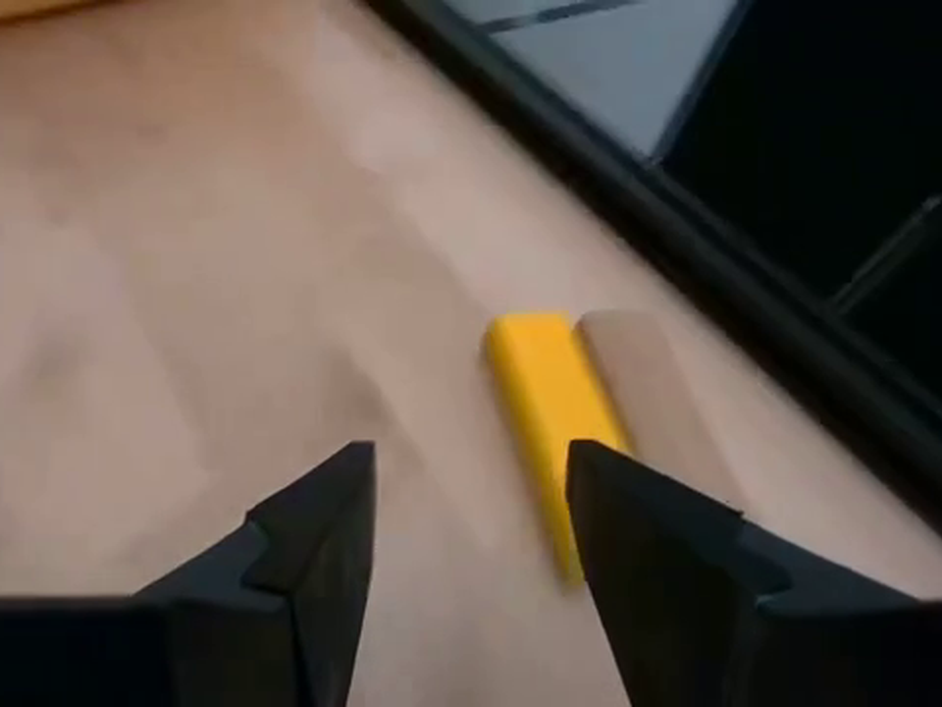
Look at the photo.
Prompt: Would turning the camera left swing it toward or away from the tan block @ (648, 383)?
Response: Away from.

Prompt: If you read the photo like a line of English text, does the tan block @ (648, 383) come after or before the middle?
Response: After.

